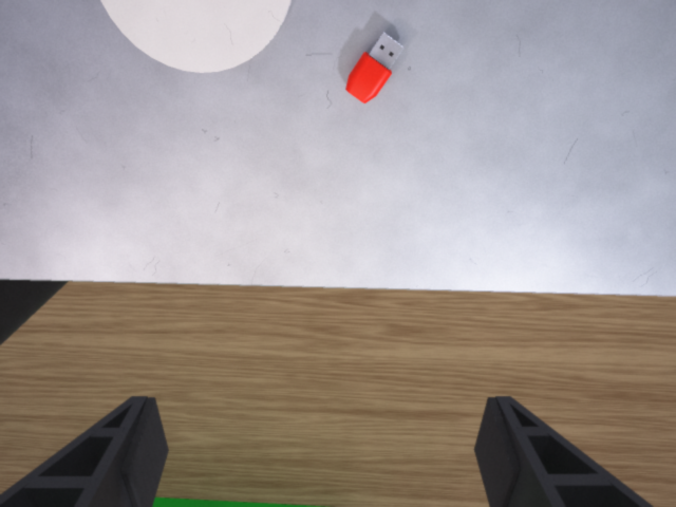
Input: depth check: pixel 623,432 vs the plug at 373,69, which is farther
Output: Pixel 623,432 is further away.
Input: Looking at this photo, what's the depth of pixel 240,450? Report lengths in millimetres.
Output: Estimated at 1597 mm.
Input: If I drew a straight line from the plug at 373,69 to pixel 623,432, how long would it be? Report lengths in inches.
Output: About 61.6 in.
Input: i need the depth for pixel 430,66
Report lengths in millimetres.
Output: 250 mm, roughly.
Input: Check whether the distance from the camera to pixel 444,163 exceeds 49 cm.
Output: no
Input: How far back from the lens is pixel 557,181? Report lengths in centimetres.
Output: Close to 27.2 cm.
